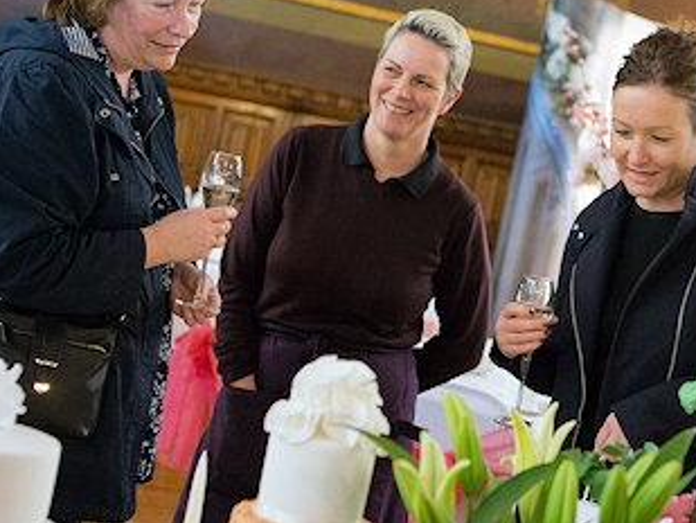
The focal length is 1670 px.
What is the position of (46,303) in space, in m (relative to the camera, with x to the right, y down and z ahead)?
(-0.50, 0.07, 2.81)

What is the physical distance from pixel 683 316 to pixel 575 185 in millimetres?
7243

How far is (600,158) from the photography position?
9.84 m

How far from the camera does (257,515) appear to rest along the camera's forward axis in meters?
1.34

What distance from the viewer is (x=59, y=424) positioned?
9.28 ft

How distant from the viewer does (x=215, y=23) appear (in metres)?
10.7

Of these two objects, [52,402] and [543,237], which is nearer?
[52,402]

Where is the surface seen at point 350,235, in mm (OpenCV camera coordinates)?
(5, -51, 3278)

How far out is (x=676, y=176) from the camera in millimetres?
2696

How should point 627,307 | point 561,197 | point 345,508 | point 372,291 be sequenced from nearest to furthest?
point 345,508 < point 627,307 < point 372,291 < point 561,197

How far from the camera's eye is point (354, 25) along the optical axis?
35.9 feet

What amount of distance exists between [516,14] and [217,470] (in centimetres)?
819

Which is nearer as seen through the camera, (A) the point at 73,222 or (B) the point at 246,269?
(A) the point at 73,222

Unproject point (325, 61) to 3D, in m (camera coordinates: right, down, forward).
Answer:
(-0.14, -1.30, 10.91)

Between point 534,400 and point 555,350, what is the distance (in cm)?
21

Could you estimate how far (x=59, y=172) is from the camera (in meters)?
2.77

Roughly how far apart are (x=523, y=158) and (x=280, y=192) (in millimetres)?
6790

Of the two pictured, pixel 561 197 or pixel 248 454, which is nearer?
pixel 248 454

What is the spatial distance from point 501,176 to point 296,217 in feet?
26.5

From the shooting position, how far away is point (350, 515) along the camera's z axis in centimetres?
133

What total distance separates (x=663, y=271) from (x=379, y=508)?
902 mm

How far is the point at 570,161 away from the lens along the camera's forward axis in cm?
985

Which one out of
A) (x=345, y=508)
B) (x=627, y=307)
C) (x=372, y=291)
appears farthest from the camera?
(x=372, y=291)
